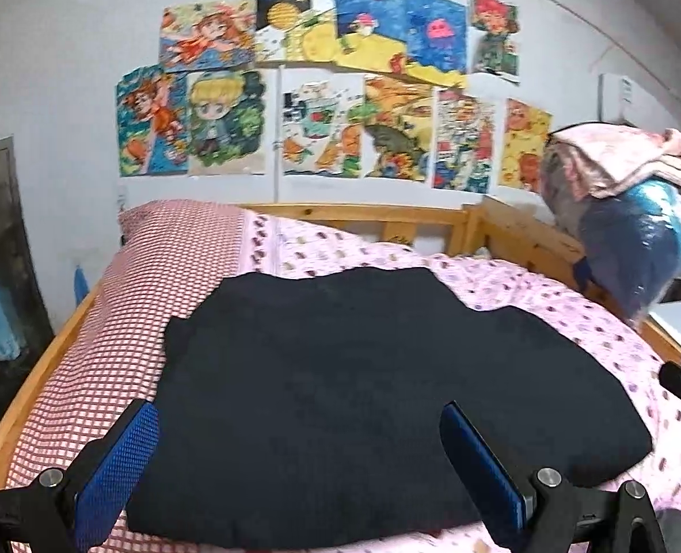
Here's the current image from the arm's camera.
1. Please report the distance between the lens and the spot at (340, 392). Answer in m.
0.208 m
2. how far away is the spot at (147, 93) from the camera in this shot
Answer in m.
0.910 m
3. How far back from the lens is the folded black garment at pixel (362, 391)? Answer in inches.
8.3 in
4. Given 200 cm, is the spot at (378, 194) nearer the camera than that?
yes
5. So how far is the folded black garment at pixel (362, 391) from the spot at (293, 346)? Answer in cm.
5.9 cm
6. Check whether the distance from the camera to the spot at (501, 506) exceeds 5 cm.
yes
